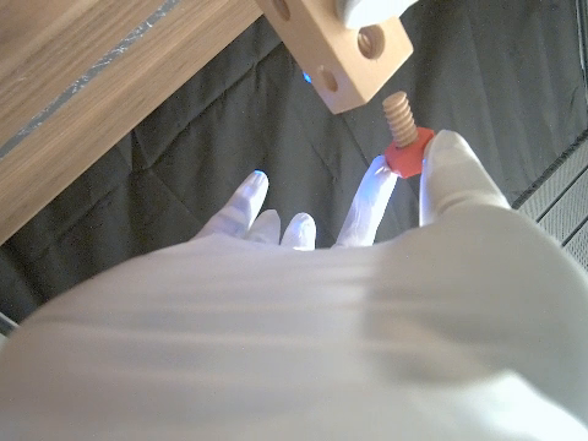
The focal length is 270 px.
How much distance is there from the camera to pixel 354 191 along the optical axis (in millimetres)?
674

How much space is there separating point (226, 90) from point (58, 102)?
0.316 metres

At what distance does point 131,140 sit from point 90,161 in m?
0.075

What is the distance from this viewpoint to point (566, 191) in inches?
56.40

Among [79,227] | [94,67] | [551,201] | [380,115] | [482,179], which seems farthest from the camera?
[551,201]

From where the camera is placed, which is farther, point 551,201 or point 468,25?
point 551,201

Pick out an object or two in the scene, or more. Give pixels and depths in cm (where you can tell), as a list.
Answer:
- pale wooden block (343, 54)
- screw (404, 132): 12.0 cm

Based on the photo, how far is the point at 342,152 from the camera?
64.4 centimetres

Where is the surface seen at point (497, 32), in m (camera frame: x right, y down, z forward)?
(0.533, -0.452, 0.693)

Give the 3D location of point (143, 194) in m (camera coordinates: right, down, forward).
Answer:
(-0.291, -0.046, 0.551)

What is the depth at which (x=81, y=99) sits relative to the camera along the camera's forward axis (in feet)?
0.997

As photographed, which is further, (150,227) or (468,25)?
(468,25)

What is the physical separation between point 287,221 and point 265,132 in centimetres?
18.7

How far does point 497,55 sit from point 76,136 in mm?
940

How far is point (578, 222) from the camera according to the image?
130.5 cm

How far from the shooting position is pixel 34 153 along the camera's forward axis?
0.324 meters

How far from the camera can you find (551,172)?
2.821ft

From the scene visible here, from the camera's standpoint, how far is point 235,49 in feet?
1.760
